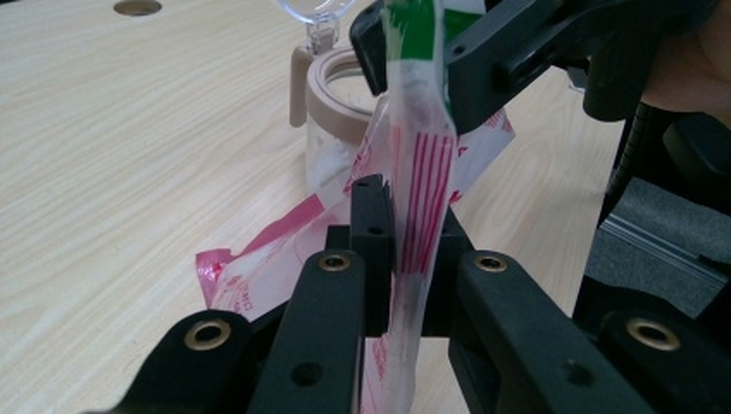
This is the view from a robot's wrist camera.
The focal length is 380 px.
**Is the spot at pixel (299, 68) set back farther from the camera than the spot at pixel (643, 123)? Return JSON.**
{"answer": false}

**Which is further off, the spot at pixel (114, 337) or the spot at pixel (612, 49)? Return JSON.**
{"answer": "spot at pixel (114, 337)"}

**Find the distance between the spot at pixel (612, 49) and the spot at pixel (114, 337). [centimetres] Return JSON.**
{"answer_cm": 26.4}

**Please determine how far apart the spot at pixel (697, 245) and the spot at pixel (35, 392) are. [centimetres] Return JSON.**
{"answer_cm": 158.1}

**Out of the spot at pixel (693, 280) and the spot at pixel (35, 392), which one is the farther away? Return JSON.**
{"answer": "spot at pixel (693, 280)"}

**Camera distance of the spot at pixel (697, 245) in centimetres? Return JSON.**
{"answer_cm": 118.6}

